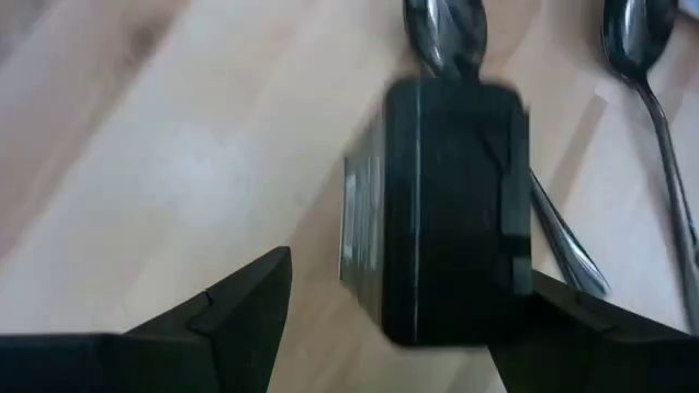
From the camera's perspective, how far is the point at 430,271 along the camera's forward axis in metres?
0.067

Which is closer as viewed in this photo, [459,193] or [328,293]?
[459,193]

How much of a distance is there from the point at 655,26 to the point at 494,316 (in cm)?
17.7

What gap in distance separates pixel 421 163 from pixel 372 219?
23 millimetres

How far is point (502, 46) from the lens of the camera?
168mm

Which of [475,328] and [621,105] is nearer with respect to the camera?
[475,328]

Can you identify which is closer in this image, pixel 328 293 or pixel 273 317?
pixel 273 317

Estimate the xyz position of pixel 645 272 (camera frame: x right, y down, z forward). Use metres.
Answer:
(0.143, 0.037, 0.168)

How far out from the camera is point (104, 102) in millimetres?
142

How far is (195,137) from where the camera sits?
0.146 meters

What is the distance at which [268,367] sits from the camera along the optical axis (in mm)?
84

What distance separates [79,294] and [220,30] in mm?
120

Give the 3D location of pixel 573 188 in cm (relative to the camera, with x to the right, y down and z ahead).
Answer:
(10.6, -0.4, 16.7)

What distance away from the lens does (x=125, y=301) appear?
0.137 m

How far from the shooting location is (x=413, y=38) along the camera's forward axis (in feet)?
0.500

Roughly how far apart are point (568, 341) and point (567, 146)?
0.436 ft

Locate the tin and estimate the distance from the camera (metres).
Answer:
(448, 208), 0.068 metres

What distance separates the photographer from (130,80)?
0.473ft
